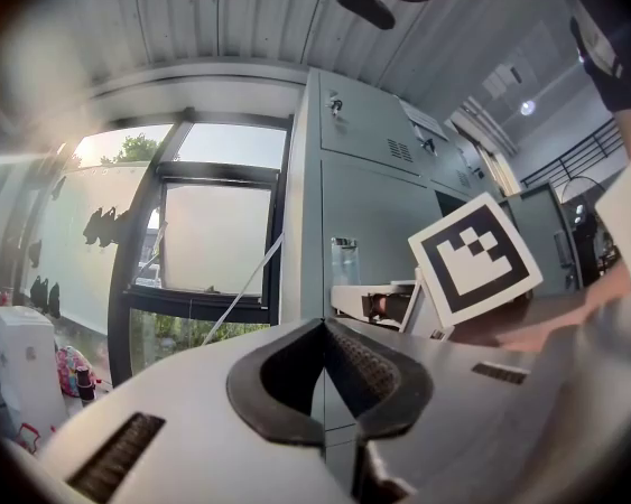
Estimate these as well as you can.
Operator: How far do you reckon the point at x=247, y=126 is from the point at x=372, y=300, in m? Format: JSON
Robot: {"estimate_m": 1.669}
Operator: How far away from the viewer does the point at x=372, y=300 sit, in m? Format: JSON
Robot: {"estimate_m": 0.147}
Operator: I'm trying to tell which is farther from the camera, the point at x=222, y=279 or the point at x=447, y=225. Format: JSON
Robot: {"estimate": "point at x=222, y=279"}
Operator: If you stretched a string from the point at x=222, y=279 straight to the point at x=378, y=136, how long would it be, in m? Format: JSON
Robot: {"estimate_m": 1.054}
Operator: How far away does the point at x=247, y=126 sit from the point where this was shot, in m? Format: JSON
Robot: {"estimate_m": 1.188}
